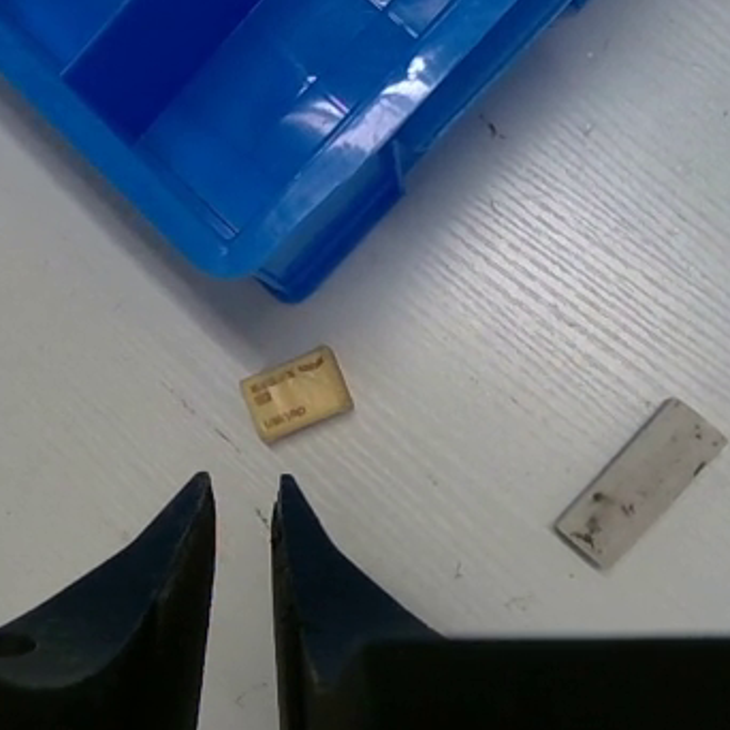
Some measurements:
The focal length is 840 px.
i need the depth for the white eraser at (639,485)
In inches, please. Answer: 10.0in
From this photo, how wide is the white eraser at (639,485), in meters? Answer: 0.021m
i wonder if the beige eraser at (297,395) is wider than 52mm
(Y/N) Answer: N
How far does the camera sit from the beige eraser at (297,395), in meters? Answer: 0.278m
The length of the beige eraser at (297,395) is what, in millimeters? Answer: 33mm
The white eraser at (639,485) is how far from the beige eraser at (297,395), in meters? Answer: 0.110m
